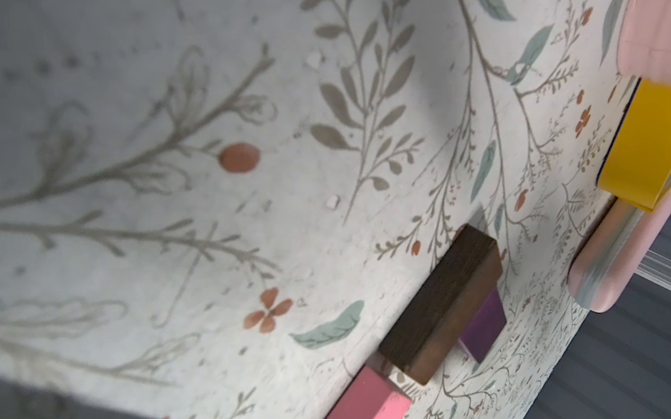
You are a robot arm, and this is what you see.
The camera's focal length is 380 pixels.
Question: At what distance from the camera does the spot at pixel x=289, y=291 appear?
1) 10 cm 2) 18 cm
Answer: 1

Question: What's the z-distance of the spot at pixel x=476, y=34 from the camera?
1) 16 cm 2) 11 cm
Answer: 2

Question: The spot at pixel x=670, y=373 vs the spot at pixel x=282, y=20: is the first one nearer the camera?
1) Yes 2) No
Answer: 2

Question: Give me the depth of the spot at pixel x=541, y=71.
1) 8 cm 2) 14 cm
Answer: 2

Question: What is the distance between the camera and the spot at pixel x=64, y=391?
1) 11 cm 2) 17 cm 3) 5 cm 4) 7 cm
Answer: 4

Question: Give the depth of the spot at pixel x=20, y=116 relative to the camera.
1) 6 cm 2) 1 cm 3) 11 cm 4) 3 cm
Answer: 1

